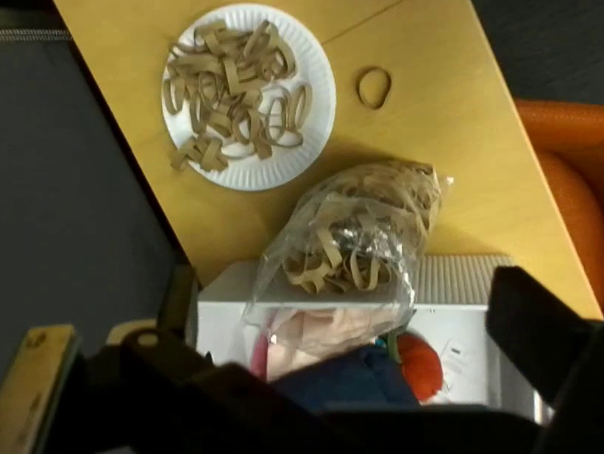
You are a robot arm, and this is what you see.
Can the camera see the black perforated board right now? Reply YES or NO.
NO.
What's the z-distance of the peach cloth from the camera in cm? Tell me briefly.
Roughly 67.3 centimetres.
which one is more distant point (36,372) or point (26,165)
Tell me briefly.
Point (26,165) is further.
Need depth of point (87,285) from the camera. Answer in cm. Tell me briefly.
About 62.8 centimetres.
